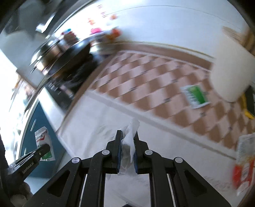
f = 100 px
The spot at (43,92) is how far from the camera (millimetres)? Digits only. 626
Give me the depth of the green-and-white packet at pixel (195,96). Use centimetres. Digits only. 24.8
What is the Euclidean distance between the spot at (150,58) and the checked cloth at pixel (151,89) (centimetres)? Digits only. 16.6
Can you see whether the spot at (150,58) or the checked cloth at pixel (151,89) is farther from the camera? spot at (150,58)
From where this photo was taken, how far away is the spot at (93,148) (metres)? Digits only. 0.270
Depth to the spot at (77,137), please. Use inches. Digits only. 12.0
